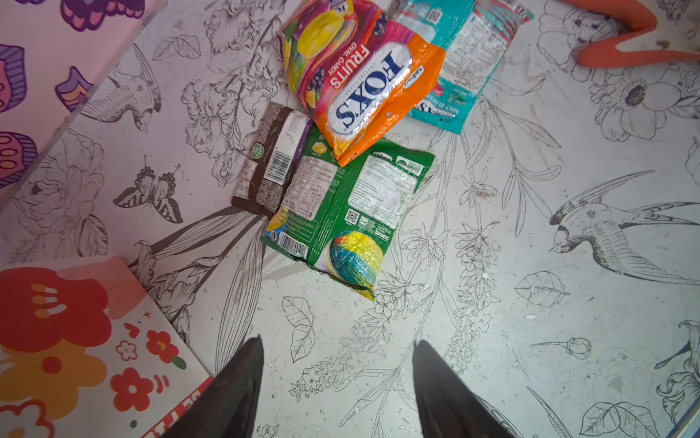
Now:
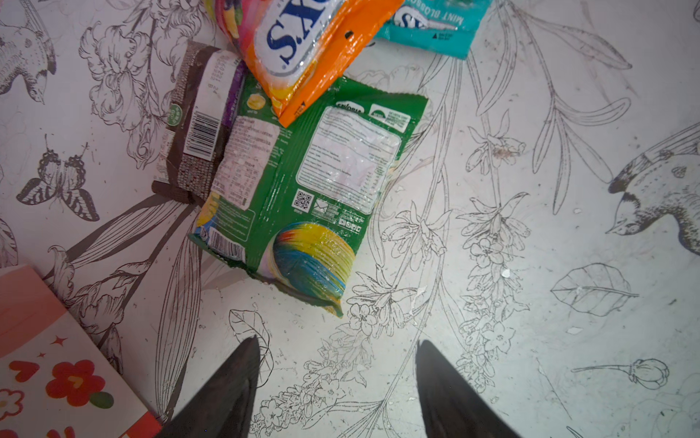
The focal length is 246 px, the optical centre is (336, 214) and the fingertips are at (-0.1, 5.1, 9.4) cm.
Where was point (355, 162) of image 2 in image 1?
[386, 193]
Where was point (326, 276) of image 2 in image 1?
[365, 269]
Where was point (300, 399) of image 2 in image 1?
[335, 367]
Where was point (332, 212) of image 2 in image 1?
[371, 226]
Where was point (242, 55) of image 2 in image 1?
[314, 117]
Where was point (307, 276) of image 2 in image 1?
[352, 268]
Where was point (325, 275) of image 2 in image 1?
[364, 268]
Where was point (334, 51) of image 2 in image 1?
[378, 123]
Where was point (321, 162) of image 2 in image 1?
[364, 191]
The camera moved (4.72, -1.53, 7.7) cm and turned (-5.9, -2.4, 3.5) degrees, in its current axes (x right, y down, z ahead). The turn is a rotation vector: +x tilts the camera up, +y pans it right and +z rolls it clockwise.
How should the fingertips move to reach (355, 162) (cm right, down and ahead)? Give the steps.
Same point in image 1: (386, 193)
Lens distortion: small
Corrected for the turn = (386, 193) rotated by (5.9, 2.4, -3.5) degrees = (395, 163)
Shift in x = 395 - 355 = 40 px
Pixels from centre = 395 - 336 = 59 px
Depth = (focal length * move right - pixels from centre * move ahead) / shift = (246 * 4.72 - 59 * 7.7) / 40 = (1161.12 - 454.3) / 40 = 706.82 / 40 = 17.7 cm
Right of the camera ~ 1.4 cm
Down from the camera ~ -3.4 cm
Offset = (right, down, depth) - fingertips = (1.4, -3.4, 17.7) - (-0.1, 5.1, 9.4) = (1.5, -8.5, 8.3) cm
Would closing now pinch that exact spot? no
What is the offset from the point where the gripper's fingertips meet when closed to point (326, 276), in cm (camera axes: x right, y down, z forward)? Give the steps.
Same point in image 1: (365, 269)
Lens distortion: small
Corrected for the turn = (365, 269) rotated by (5.9, 2.4, -3.5) degrees = (377, 241)
Shift in x = 377 - 326 = 51 px
Pixels from centre = 377 - 336 = 41 px
Depth = (focal length * move right - pixels from centre * move ahead) / shift = (246 * 4.72 - 41 * 7.7) / 51 = (1161.12 - 315.7) / 51 = 845.42 / 51 = 16.6 cm
Right of the camera ~ -0.7 cm
Down from the camera ~ 3.9 cm
Offset = (right, down, depth) - fingertips = (-0.7, 3.9, 16.6) - (-0.1, 5.1, 9.4) = (-0.6, -1.2, 7.2) cm
Would closing now pinch that exact spot? no
